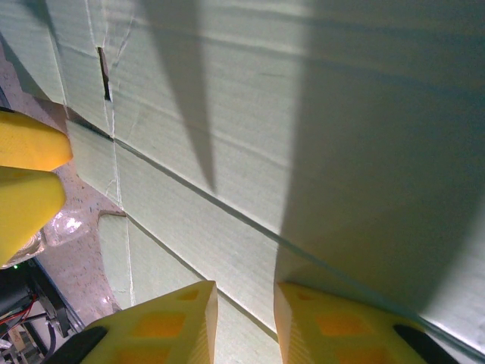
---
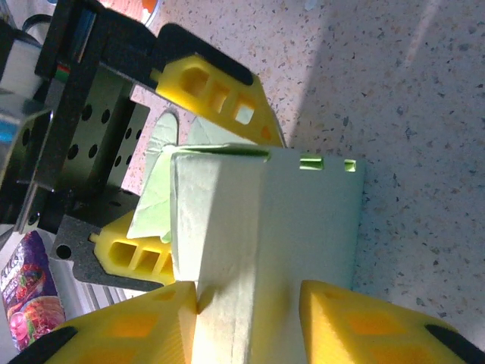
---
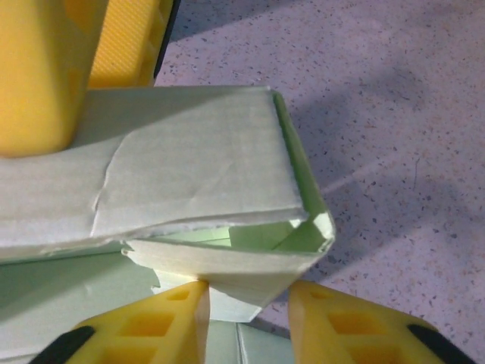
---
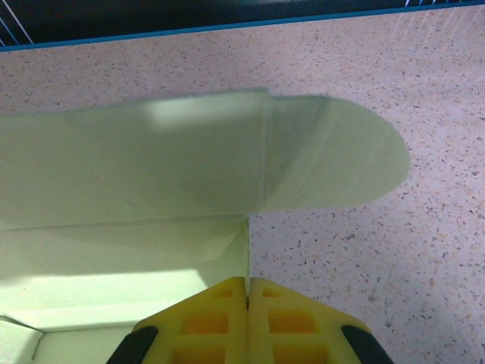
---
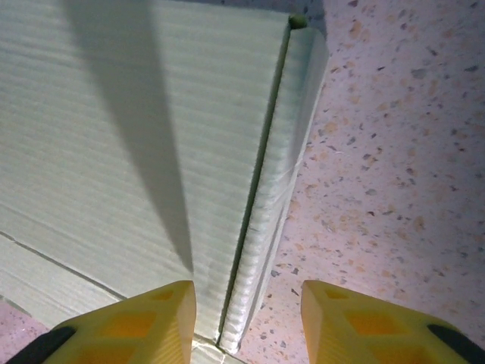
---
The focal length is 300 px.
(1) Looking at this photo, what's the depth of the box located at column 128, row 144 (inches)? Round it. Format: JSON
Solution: {"result_in": 4}
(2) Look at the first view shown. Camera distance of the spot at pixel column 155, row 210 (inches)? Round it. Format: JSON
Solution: {"result_in": 5}
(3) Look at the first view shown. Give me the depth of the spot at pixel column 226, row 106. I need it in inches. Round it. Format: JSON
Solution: {"result_in": 3}
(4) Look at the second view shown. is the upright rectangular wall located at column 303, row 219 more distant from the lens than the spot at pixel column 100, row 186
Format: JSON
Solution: {"result": false}
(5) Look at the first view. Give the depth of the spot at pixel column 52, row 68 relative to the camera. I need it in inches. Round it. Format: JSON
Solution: {"result_in": 6}
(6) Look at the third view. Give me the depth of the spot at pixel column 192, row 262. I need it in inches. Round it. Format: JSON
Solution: {"result_in": 3}
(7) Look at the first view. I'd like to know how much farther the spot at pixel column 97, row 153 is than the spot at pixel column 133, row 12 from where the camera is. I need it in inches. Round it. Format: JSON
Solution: {"result_in": 2}
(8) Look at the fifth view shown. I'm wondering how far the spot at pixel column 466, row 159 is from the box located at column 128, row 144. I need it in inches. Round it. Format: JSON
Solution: {"result_in": 4}
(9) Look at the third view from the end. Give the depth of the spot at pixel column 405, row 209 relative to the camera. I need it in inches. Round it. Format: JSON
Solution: {"result_in": 7}
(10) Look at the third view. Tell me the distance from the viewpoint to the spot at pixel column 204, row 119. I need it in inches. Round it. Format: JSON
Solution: {"result_in": 3}
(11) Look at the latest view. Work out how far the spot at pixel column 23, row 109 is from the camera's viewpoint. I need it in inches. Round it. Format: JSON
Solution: {"result_in": 4}
